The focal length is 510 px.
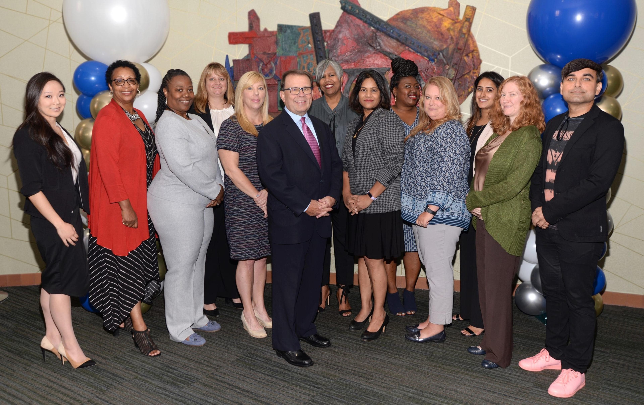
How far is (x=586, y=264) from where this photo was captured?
104 inches

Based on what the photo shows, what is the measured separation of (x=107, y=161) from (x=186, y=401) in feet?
4.53

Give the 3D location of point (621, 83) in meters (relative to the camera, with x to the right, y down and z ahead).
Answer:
(2.03, -0.81, 3.47)

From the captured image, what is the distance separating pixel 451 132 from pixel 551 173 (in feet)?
1.95

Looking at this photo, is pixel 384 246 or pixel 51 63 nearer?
pixel 384 246

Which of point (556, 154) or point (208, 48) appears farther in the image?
point (208, 48)

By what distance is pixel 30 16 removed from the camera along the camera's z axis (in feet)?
14.7

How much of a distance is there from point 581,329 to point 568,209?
25.3 inches

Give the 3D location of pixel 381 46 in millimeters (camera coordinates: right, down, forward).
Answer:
(504, -1320, 4332)

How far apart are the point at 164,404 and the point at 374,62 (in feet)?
10.2

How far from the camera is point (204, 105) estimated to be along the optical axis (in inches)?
146

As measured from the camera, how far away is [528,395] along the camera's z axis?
266 centimetres

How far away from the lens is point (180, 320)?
3295 mm

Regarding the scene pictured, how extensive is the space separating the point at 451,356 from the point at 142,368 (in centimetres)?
184

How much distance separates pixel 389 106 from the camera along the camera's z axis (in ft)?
10.9

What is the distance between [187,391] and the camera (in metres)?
2.71

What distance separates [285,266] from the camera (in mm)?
2980

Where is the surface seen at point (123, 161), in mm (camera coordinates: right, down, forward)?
(-1154, -242, 2980)

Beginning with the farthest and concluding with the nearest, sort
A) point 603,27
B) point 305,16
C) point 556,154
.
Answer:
point 305,16 → point 603,27 → point 556,154

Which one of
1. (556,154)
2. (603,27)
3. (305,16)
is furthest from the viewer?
(305,16)

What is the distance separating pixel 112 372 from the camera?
2.93 metres

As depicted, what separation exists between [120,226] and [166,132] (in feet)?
2.04
